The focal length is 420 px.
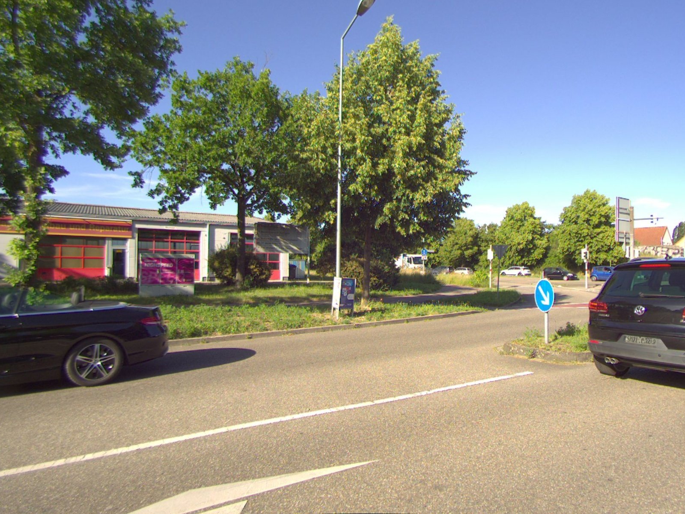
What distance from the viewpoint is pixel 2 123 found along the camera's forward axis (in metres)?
9.74

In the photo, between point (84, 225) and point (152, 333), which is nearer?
point (152, 333)

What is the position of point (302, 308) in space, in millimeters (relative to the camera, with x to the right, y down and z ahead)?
(-1144, 1459, 12495)

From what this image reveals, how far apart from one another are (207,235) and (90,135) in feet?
69.3

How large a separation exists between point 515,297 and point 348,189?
41.9 feet

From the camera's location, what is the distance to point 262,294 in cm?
1824

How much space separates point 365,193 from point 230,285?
9.57 meters

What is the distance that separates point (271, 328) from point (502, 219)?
224 feet

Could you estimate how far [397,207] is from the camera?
43.8ft

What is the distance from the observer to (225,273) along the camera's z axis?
67.9 ft

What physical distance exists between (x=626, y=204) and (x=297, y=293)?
28.8 m

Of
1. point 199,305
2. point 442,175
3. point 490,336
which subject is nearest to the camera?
point 490,336

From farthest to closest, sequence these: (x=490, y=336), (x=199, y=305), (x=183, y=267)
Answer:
(x=183, y=267) → (x=199, y=305) → (x=490, y=336)

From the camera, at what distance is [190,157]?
17294 mm

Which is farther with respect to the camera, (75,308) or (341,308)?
(341,308)

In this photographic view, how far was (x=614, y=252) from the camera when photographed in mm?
57808

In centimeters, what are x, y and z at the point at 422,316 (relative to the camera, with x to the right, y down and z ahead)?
(260, 186, 1349)

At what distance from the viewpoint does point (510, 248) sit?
68.5 meters

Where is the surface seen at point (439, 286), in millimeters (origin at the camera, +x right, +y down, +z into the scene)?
(6805, 1989, 28984)

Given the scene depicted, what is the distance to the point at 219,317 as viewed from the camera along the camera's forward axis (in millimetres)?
10686

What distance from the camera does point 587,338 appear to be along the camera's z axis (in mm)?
5660

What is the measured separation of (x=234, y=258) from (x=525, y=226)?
58.1m

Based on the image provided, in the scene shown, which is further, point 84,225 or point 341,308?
point 84,225
